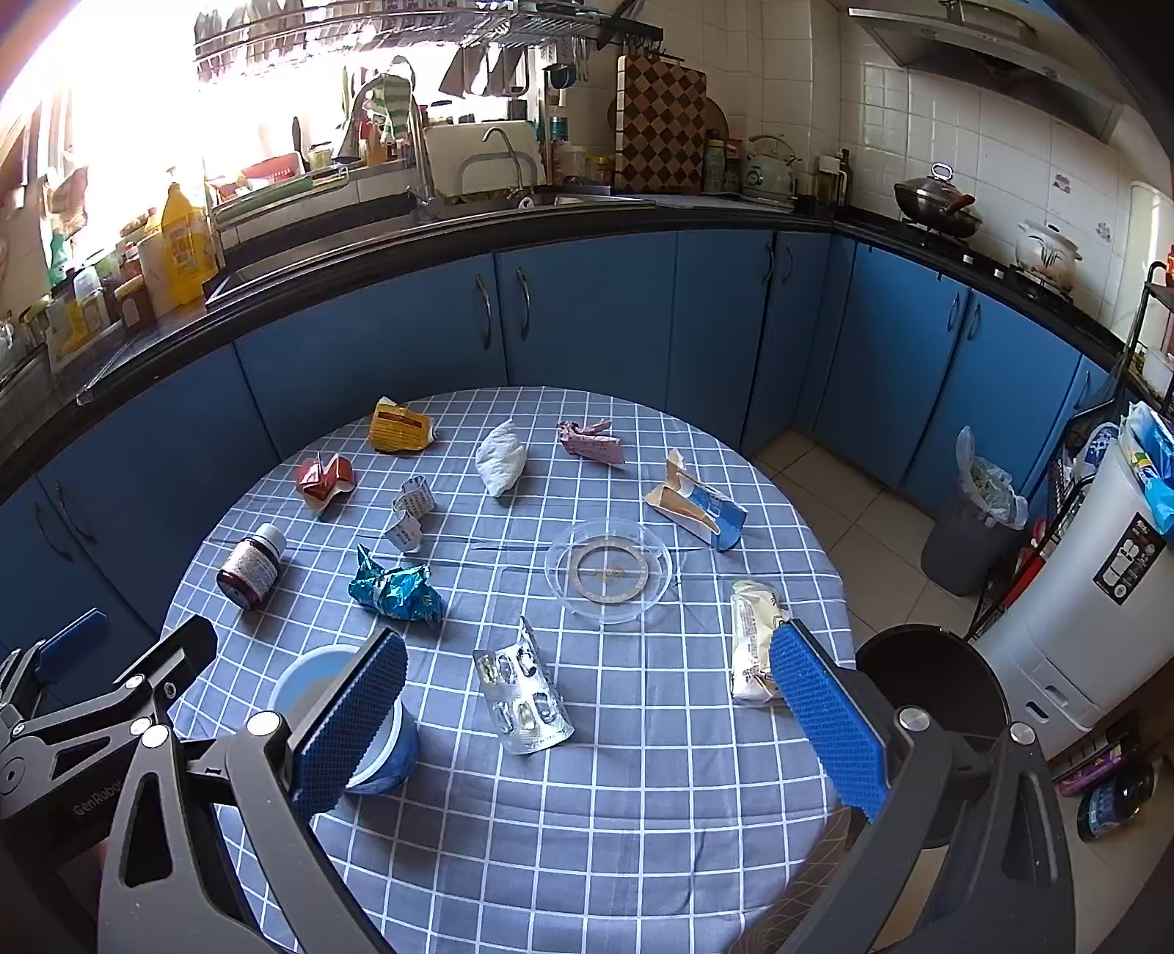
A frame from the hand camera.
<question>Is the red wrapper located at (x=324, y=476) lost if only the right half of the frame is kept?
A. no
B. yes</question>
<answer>B. yes</answer>
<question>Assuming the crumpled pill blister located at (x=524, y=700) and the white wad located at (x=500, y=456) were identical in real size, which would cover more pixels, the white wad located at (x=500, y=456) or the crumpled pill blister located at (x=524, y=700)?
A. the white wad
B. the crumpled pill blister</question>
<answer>B. the crumpled pill blister</answer>
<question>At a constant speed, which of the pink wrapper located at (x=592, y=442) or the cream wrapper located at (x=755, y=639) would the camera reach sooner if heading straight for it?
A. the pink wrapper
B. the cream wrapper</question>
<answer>B. the cream wrapper</answer>
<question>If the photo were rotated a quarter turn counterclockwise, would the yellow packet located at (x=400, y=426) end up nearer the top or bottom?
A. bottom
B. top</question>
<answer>A. bottom</answer>
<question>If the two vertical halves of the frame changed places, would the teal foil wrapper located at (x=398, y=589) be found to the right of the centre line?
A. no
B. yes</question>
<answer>B. yes</answer>
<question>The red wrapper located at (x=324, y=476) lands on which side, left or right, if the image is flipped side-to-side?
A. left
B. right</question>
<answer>B. right</answer>
